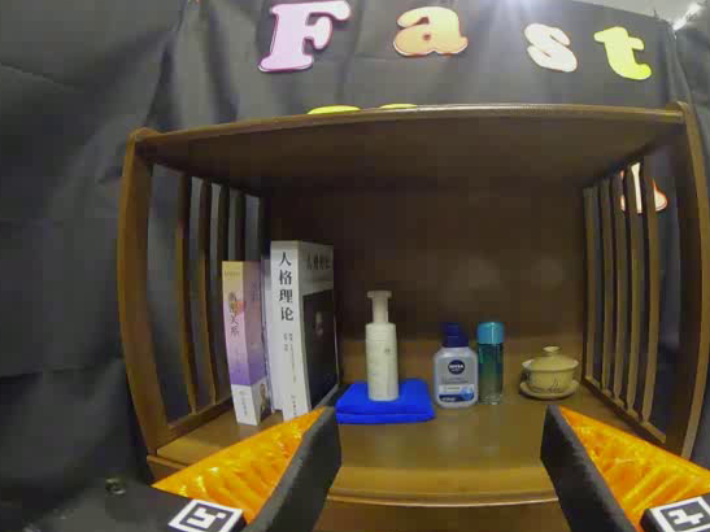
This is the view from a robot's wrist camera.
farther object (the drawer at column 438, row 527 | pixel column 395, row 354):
pixel column 395, row 354
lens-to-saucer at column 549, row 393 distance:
53 cm
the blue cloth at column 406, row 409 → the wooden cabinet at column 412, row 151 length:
36 cm
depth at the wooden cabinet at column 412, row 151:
44 cm
